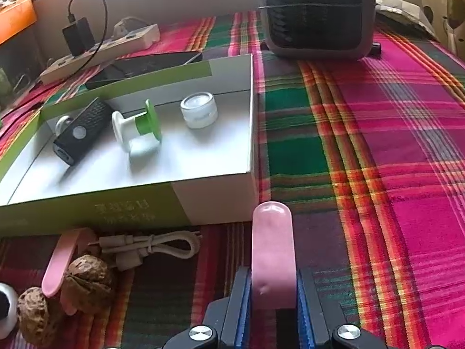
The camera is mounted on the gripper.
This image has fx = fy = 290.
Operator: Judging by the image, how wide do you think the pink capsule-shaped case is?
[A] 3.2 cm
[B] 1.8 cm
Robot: [B]
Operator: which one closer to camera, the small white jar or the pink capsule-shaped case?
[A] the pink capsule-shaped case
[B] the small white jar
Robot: [A]
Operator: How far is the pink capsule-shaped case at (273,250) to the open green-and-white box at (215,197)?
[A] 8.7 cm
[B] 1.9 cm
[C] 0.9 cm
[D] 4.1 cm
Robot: [D]
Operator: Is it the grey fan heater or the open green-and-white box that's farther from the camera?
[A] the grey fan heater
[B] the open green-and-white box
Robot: [A]
